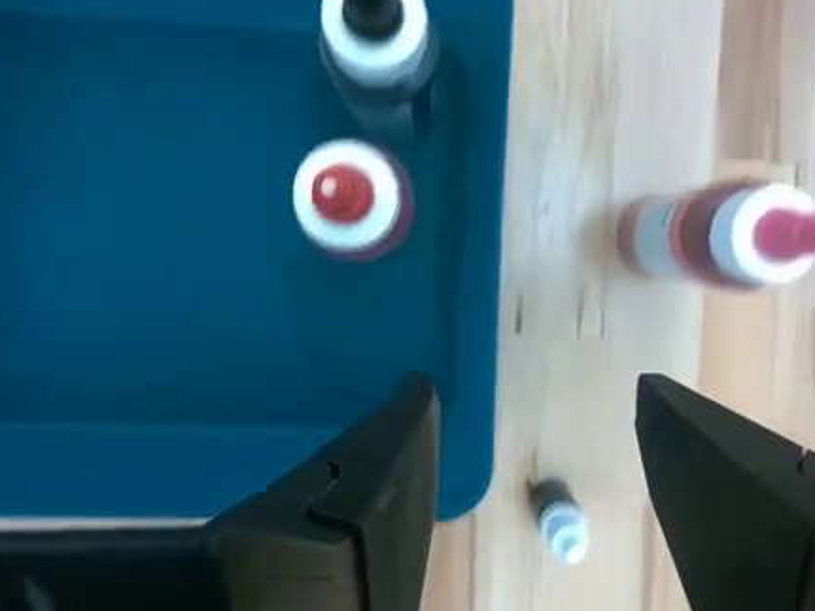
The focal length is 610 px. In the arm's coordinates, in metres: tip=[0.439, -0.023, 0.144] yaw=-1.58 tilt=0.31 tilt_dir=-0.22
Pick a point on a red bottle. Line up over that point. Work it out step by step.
Red bottle: pixel (734, 237)
Spot straight below the gripper: (495, 333)
Gap right in the picture ≈ 0.065 m
Gap up in the picture ≈ 0.030 m
Picture right, in the arm's axes = (cos(yaw), sin(yaw)) = (cos(-1.58), sin(-1.58)) = (-0.009, -1.000)
Picture up, in the arm's axes = (-sin(yaw), cos(yaw)) = (1.000, -0.009)
Move = gap right × picture right + gap up × picture up = 0.065 × (-0.009, -1.000) + 0.030 × (1.000, -0.009) = (0.029, -0.065) m
New position = tip + move = (0.439, -0.023) + (0.029, -0.065) = (0.468, -0.088) m
Distance to move = √(0.029² + (-0.065)²) = 0.071 m
Lined up before moving (within 0.02 m)? 0.071 ≥ 0.02, so no
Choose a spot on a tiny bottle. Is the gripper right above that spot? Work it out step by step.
Tiny bottle: pixel (558, 521)
Spot straight below the gripper: (495, 333)
Gap right in the picture ≈ 0.029 m
Gap up in the picture ≈ -0.079 m
Picture right, in the arm's axes = (cos(yaw), sin(yaw)) = (cos(-1.58), sin(-1.58)) = (-0.009, -1.000)
Picture up, in the arm's axes = (-sin(yaw), cos(yaw)) = (1.000, -0.009)
Move = gap right × picture right + gap up × picture up = 0.029 × (-0.009, -1.000) + (-0.079) × (1.000, -0.009) = (-0.079, -0.028) m
New position = tip + move = (0.439, -0.023) + (-0.079, -0.028) = (0.360, -0.051) m
Distance to move = √((-0.079)² + (-0.028)²) = 0.084 m
Lined up (within 0.02 m)? 0.084 ≥ 0.02, so no
